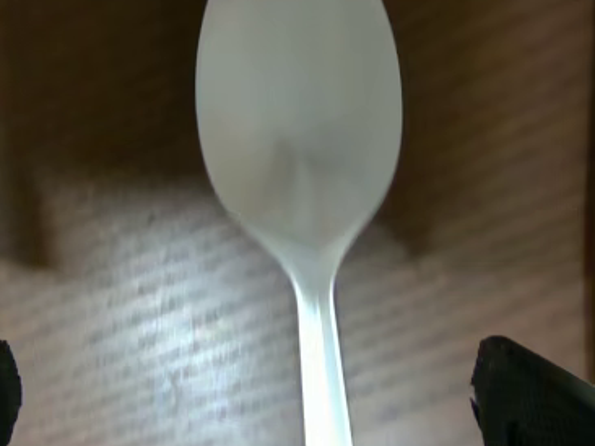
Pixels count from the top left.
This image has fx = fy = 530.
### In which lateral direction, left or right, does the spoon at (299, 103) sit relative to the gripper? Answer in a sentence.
To bring the tool in line with the spoon at (299, 103), nudge it right.

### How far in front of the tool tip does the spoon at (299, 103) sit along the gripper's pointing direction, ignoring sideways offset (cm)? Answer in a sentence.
Along the gripper's pointing direction, the spoon at (299, 103) lies ahead of the fingertips by 3.1cm.

